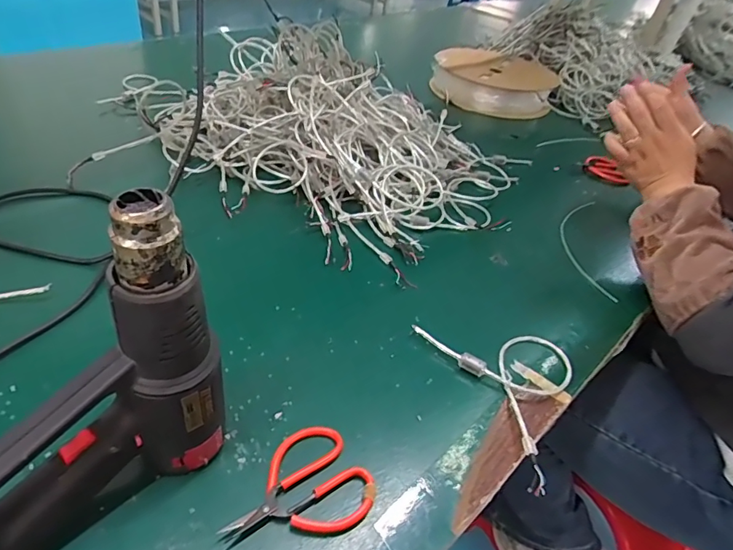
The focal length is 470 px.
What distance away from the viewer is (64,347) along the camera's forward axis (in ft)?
1.39

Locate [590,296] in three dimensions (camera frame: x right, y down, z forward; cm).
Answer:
(34.7, 3.4, 76.4)

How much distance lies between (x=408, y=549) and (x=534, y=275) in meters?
0.58

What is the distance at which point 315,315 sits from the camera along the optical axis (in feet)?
1.69

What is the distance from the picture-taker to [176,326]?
0.903 ft

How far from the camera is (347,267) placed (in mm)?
582

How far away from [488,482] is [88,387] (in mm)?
318

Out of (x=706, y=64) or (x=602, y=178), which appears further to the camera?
(x=706, y=64)

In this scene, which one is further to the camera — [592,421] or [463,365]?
[592,421]

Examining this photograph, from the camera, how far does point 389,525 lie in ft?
1.18

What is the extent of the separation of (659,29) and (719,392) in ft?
4.20

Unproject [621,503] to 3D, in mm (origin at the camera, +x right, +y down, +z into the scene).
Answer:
(359, 325, 696)

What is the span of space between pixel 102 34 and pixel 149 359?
6.009ft

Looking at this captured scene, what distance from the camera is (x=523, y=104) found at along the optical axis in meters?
1.05

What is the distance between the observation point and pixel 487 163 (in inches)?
32.93

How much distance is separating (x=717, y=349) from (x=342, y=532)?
0.47 m

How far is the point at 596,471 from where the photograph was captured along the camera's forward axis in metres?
0.70

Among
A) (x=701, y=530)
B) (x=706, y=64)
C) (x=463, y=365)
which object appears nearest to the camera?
(x=463, y=365)

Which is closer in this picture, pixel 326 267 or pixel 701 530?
pixel 326 267

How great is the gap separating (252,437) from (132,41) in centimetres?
185.6

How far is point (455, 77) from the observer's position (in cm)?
104.6

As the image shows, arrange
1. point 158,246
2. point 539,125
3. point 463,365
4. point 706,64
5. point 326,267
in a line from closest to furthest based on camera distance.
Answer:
point 158,246 < point 463,365 < point 326,267 < point 539,125 < point 706,64

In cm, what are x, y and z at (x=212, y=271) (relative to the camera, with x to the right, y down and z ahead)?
(-18.5, -0.4, 54.9)
